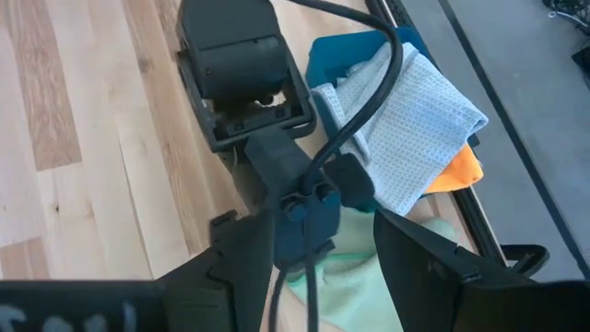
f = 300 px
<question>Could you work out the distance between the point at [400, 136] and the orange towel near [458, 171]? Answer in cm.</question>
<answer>8.7 centimetres</answer>
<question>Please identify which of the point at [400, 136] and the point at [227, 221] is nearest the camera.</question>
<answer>the point at [227, 221]</answer>
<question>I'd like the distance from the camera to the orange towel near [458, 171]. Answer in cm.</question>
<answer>38.4 centimetres</answer>
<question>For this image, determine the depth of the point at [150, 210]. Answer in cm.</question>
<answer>35.7 centimetres</answer>
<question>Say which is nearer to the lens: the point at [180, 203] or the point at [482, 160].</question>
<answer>the point at [180, 203]</answer>
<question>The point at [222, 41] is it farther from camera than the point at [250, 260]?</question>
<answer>yes</answer>
